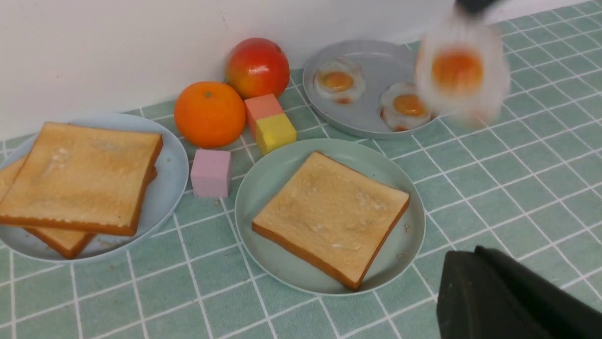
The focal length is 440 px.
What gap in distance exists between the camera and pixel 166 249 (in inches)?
16.51

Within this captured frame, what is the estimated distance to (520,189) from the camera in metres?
0.498

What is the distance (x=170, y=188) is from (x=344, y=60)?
11.84 inches

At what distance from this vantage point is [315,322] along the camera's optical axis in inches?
14.98

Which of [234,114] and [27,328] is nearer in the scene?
[27,328]

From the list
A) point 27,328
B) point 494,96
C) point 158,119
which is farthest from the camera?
point 158,119

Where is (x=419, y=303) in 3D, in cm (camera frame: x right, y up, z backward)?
(10.7, -12.1, -39.8)

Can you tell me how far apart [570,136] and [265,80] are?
15.39 inches

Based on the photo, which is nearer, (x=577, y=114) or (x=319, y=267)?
(x=319, y=267)

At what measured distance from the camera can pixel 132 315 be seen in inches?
14.77

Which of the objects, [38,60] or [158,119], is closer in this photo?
[38,60]

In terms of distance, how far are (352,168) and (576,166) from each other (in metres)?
0.274

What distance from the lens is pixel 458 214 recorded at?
469mm

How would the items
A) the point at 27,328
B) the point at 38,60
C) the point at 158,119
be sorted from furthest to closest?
the point at 158,119 > the point at 38,60 > the point at 27,328

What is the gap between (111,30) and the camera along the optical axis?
1.494 ft

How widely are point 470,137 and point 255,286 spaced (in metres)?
0.328

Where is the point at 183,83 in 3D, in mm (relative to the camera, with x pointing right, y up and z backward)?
(-144, 106, -542)

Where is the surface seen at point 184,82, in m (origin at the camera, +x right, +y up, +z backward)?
(-0.142, 0.106, -0.543)

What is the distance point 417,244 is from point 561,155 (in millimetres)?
251

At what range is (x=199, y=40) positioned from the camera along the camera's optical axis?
50.8 cm

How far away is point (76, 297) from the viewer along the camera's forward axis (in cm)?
38.3

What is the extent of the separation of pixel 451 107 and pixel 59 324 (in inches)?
13.95

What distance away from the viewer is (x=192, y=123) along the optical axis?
1.543 feet
